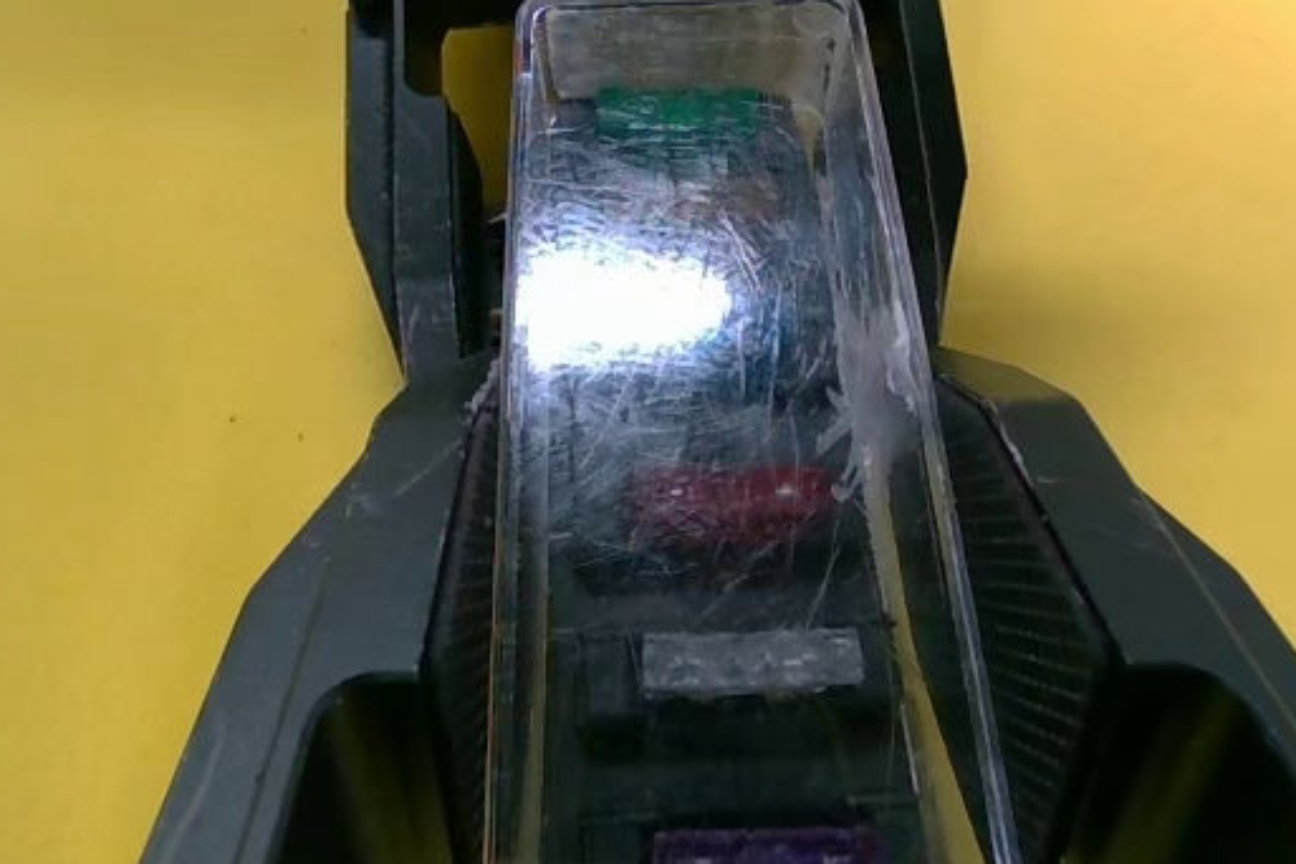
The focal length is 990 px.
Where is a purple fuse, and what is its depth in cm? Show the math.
Position in the image: (784, 855)
Opposite edges: (652, 858), (880, 853)
Size in the image = √((880 - 652)² + (858 - 853)²) = 228 px
Real size ≈ 1.6 cm
Depth = focal length · real size / size in the image = 990 · 1.6 / 228 = 6.9 cm
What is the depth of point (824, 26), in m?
0.107
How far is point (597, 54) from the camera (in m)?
0.107
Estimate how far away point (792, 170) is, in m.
0.102
